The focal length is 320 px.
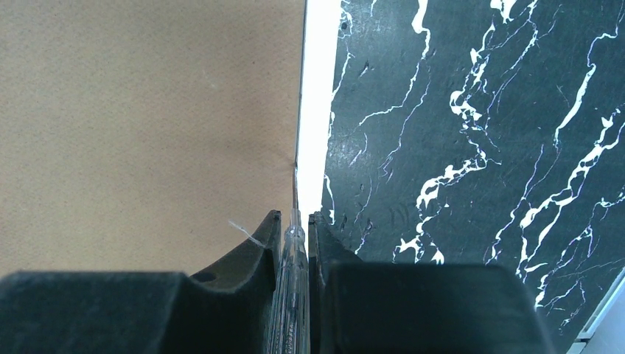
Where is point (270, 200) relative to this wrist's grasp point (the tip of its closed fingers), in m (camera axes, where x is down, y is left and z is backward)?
(-0.004, 0.021, -0.069)

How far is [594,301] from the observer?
13.77 inches

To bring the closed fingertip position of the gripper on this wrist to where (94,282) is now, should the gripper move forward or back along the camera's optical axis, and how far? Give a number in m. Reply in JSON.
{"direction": "back", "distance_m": 0.117}

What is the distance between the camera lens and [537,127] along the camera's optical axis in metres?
0.245

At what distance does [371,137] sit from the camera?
8.99 inches

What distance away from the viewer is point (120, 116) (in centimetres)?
18.0

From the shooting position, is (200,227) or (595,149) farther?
(595,149)

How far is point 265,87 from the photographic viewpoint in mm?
185

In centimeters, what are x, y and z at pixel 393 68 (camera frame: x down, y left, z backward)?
(-7.3, -5.3, -21.0)

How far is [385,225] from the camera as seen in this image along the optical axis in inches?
10.34

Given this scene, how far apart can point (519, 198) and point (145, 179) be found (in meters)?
0.291

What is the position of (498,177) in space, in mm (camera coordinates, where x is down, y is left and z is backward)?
(-2, -152, -259)

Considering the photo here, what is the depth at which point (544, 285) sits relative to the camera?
325 millimetres

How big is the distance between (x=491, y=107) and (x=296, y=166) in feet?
0.487

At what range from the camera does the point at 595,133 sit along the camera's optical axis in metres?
0.255

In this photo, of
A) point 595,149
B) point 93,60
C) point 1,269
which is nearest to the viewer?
point 93,60

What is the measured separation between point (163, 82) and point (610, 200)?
1.243ft

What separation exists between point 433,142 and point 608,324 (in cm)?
36.1

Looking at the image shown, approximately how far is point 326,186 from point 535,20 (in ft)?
0.589

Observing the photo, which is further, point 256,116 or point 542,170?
point 542,170

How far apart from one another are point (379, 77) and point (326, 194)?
91 millimetres

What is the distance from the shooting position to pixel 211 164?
7.87 inches

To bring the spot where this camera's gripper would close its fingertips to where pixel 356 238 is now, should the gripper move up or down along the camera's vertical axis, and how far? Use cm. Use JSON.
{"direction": "down", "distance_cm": 3.0}

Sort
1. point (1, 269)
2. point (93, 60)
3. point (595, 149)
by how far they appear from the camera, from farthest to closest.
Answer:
1. point (595, 149)
2. point (1, 269)
3. point (93, 60)

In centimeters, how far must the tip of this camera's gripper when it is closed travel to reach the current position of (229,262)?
6.7

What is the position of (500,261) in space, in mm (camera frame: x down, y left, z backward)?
(77, -178, -301)
